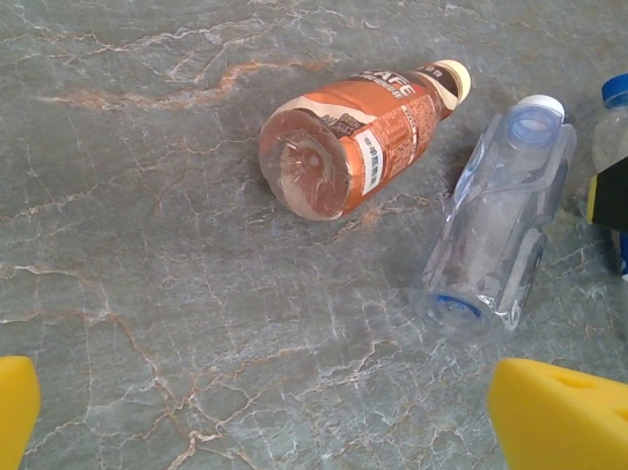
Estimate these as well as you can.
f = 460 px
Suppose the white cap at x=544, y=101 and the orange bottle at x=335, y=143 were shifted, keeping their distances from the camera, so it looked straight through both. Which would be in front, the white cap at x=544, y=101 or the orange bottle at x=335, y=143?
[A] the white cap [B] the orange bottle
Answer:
[B] the orange bottle
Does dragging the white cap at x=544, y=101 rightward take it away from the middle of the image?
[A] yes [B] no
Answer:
[A] yes
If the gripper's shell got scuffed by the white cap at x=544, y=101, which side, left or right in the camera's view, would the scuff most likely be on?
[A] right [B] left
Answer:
[A] right
